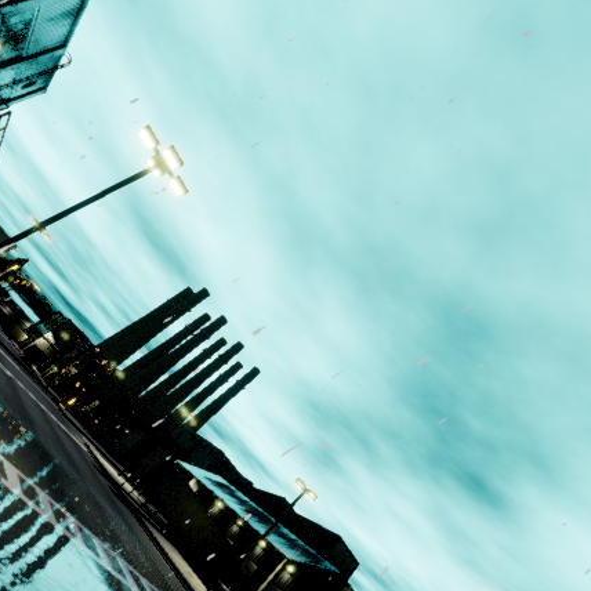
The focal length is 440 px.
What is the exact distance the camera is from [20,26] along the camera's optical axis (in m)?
25.3

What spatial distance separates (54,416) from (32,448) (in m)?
28.4

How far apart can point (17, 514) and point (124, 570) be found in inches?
255

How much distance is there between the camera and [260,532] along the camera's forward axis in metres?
36.2

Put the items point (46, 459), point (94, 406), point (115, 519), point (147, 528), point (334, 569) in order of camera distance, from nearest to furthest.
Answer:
point (46, 459)
point (115, 519)
point (147, 528)
point (334, 569)
point (94, 406)

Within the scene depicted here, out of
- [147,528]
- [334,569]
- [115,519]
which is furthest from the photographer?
[334,569]

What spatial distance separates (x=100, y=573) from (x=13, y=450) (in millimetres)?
6711

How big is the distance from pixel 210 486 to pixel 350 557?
53.1ft

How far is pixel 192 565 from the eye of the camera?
42.0 metres

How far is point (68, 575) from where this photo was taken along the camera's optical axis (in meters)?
10.7

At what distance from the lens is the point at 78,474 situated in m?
26.3

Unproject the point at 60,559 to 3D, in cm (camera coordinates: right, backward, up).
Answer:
(-594, -1115, -680)

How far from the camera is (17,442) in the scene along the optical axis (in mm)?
19138

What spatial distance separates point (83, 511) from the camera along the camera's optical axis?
18.7m

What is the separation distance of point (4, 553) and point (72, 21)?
27.7 m

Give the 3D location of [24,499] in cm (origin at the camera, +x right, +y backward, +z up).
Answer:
(-780, -1306, -601)

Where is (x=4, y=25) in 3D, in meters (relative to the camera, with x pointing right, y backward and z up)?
(-13.48, -24.31, 12.44)

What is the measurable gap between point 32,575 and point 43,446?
56.3 feet

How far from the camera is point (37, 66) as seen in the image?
105ft

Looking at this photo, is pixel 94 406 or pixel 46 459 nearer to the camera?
pixel 46 459

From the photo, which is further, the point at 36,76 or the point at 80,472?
the point at 36,76

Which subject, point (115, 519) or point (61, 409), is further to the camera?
point (61, 409)

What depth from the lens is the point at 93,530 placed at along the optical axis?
1712 centimetres
